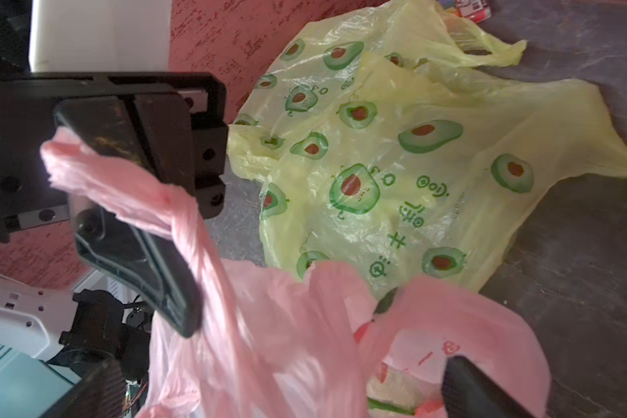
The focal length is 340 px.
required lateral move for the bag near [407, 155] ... Right.
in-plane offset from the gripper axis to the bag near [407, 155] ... Right: 15.0 cm / down: 5.3 cm.
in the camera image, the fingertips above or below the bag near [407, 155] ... Below.
